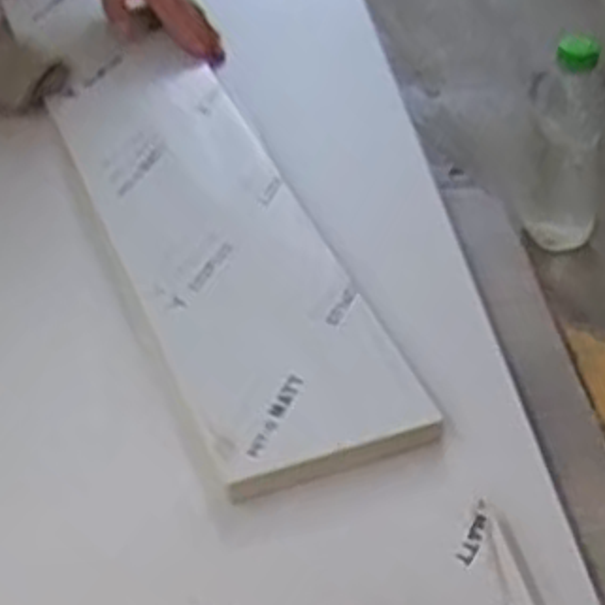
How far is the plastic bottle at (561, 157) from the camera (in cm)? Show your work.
Endpoints: (571, 35), (554, 253)
Real size ≈ 21.8 cm
Size in pixels = sqrt((571 - 554)^2 + (253 - 35)^2) = 219 px
Focal length ≈ 1110 px
Depth = focal length * real size / size in pixels = 1110 * 21.8 / 219 = 110.5 cm
